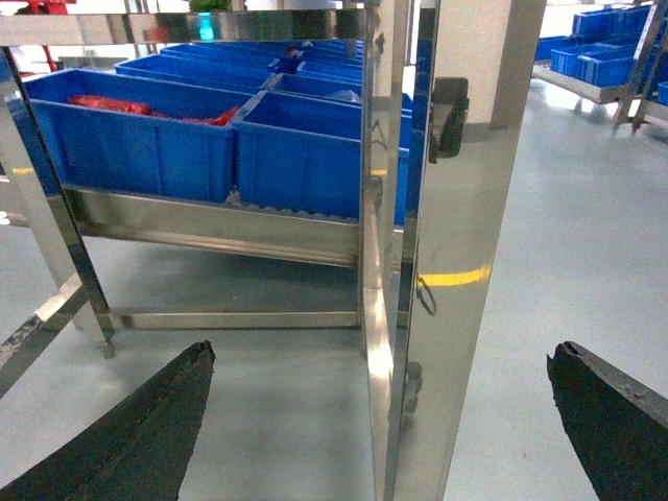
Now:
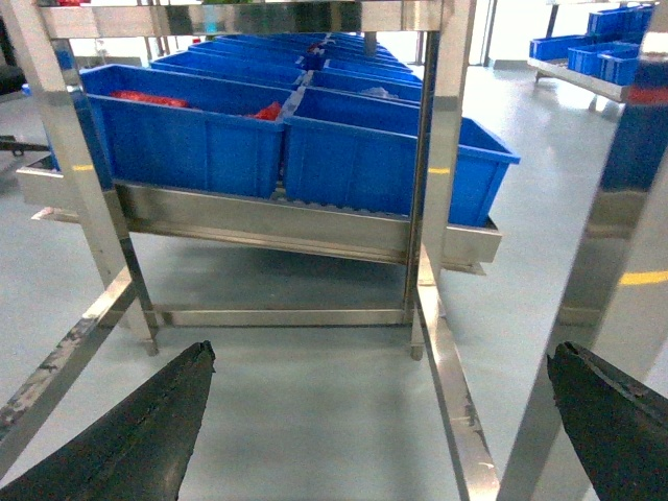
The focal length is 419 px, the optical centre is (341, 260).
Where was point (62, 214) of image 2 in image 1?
[15, 218]
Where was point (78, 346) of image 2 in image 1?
[18, 350]
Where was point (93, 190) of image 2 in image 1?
[36, 194]
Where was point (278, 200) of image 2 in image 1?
[232, 205]
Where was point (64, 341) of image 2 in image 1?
[4, 346]
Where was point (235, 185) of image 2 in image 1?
[188, 189]
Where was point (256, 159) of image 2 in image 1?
[207, 163]
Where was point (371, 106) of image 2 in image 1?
[332, 110]
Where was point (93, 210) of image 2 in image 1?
[39, 215]
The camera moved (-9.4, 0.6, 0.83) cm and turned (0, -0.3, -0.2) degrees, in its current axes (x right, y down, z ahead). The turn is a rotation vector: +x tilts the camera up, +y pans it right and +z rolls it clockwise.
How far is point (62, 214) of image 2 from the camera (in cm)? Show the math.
Same point in image 1: (15, 218)
Lens distortion: small
Corrected for the turn = (15, 218) rotated by (0, 0.3, 0.2) degrees = (19, 217)
Disparity in x = 19 - 62 = -43 px
Pixels from centre = 19 - 341 = -322 px
Depth = (focal length * move right - pixels from centre * move ahead) / disparity = (419 * (-9.4) - (-322) * 0.83) / (-43) = (-3938.6 - (-267.26)) / (-43) = -3671.34 / (-43) = 85.4 cm
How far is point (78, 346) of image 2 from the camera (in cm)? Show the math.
Same point in image 1: (18, 350)
Lens distortion: small
Corrected for the turn = (18, 350) rotated by (0, 0.3, 0.2) degrees = (21, 349)
Disparity in x = 21 - 78 = -57 px
Pixels from centre = 21 - 341 = -320 px
Depth = (focal length * move right - pixels from centre * move ahead) / disparity = (419 * (-9.4) - (-320) * 0.83) / (-57) = (-3938.6 - (-265.6)) / (-57) = -3673 / (-57) = 64.4 cm
